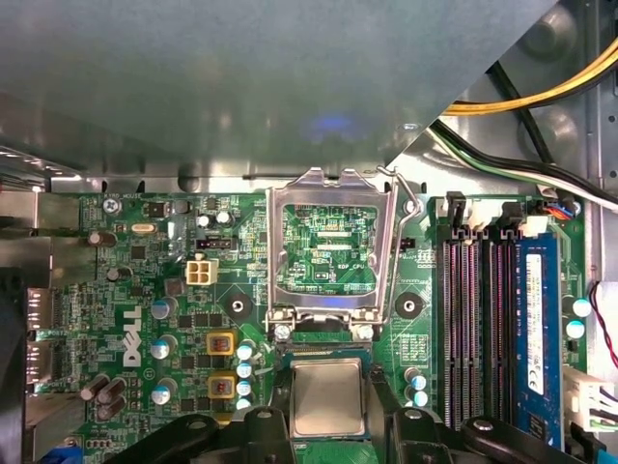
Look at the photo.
By my estimate, the open socket seen at (311,349) is 16.3 cm from the camera.
As the crow flies, pixel (39,76) to the motherboard seen at (146,280) is 10.9 cm.
The cpu seen at (328,404) sits 15.9 cm from the camera.
The estimated depth of the motherboard seen at (146,280) from the camera is 16.8 cm.
Pixel (358,213) sits 17.0 cm from the camera.
